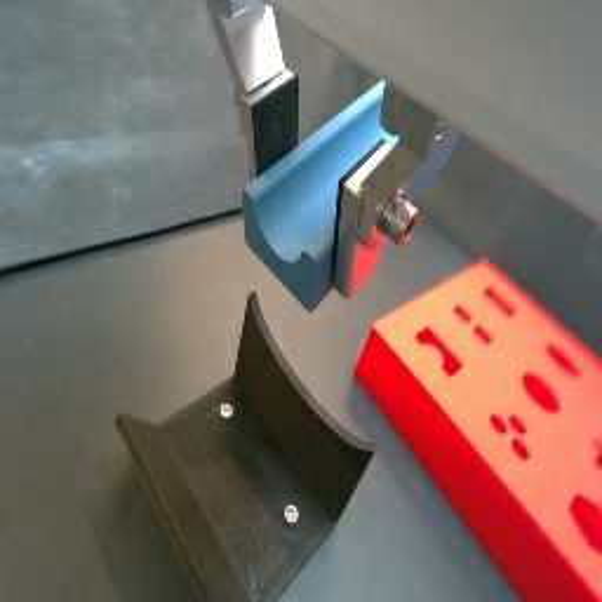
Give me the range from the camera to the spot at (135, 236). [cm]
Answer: 38.1cm from the camera.
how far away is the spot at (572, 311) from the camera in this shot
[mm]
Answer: Estimated at 489mm.
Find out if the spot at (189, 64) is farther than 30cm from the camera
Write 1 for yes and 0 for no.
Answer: 1
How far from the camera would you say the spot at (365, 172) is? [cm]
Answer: 11.2cm.
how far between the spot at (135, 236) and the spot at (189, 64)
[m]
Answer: They're about 0.178m apart.
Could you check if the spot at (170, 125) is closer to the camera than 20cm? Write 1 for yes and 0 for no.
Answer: 0
